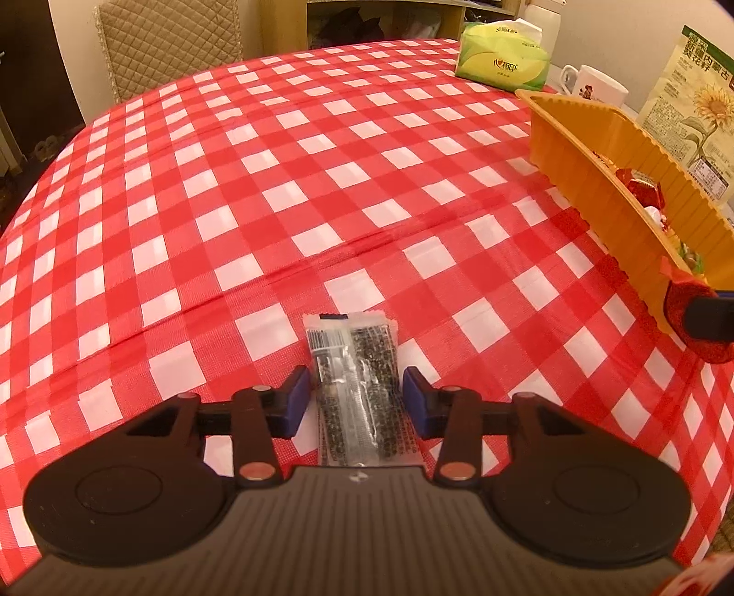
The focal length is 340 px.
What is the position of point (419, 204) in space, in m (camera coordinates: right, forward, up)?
(0.045, 0.248, 0.064)

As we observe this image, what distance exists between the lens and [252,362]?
6.78 inches

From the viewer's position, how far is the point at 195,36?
2.367 feet

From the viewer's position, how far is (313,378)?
16.4cm

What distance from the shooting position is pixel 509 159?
0.298 metres

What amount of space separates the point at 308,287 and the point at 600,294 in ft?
0.697

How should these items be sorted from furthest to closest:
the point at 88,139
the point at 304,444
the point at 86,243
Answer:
the point at 88,139
the point at 86,243
the point at 304,444

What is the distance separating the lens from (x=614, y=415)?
0.160m

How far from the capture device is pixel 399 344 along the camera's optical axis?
0.605ft

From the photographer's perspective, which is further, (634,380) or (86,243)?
(86,243)

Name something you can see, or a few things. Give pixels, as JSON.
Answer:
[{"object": "clear dark-speckled snack packet", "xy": [361, 389]}]

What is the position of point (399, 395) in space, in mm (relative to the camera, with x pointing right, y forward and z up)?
(19, 151, -48)

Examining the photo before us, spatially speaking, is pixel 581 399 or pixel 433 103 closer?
pixel 581 399

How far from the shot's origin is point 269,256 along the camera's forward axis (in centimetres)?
21.4

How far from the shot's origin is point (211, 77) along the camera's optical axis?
0.398m

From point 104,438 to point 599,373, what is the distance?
0.812ft

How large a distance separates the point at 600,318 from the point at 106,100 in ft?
4.683

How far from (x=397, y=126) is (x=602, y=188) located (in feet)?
0.671
